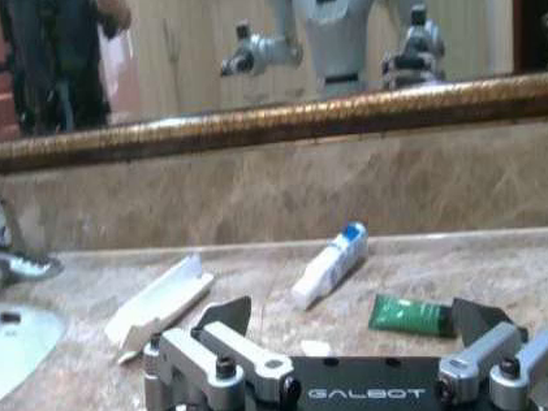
> What's the depth to the spot at <3, 180>? Reply in plain English.
The spot at <3, 180> sits about 901 millimetres away.
> What's the depth to the spot at <146, 269>? Reply in plain English.
The spot at <146, 269> sits about 755 millimetres away.
> What's the depth to the spot at <91, 66>? Reply in plain English.
The spot at <91, 66> sits about 1809 millimetres away.
> What's the depth to the spot at <370, 228>? Reply in plain English.
The spot at <370, 228> sits about 666 millimetres away.
> What's the depth to the spot at <336, 223>? Reply in plain English.
The spot at <336, 223> sits about 684 millimetres away.
> What's the depth to the spot at <431, 347>? Reply in plain English.
The spot at <431, 347> sits about 438 millimetres away.
> please estimate depth for the spot at <150, 98>
Reply in plain English.
2451 millimetres from the camera.
